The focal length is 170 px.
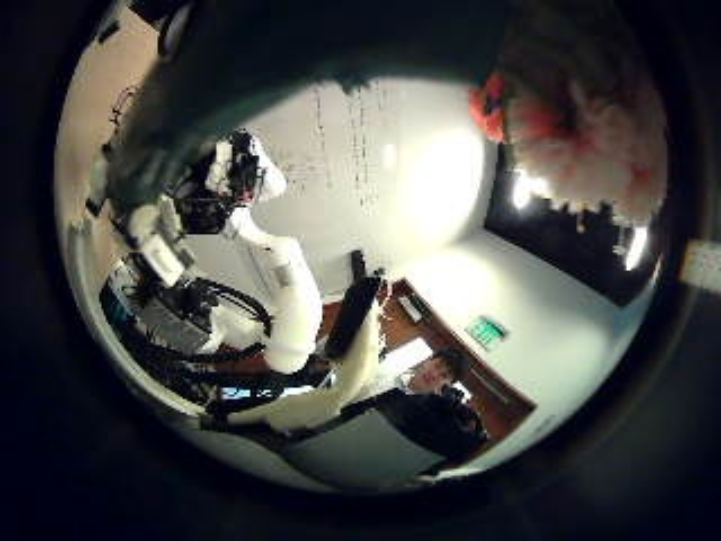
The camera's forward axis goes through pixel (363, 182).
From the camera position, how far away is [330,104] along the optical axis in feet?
3.298

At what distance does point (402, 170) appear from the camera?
52.49 inches

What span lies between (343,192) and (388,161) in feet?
1.328

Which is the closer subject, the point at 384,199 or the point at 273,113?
the point at 273,113

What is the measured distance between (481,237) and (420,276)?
1.113 metres

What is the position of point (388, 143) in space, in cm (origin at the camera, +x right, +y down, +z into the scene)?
(18.7, -29.1, 121.9)

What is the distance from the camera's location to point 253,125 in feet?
2.829

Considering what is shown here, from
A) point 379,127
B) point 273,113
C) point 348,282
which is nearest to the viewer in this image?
point 273,113

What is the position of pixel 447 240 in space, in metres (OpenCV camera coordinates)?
(1.011, 0.685, 1.865)

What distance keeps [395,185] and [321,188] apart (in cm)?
58.3

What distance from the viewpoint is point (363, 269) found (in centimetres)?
138.3

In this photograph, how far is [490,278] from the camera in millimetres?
1358

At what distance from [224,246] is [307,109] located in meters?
1.126

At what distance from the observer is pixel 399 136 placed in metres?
1.245

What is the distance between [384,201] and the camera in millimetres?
1348

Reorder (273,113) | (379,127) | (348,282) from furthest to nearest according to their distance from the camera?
1. (348,282)
2. (379,127)
3. (273,113)

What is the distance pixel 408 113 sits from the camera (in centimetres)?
122.6

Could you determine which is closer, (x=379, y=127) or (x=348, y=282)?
(x=379, y=127)

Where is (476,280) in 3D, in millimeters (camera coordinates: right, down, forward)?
(1163, 1000, 1385)

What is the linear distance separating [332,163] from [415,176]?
2.338 ft

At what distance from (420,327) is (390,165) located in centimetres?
136.6

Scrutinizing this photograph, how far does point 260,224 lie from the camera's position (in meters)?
1.036
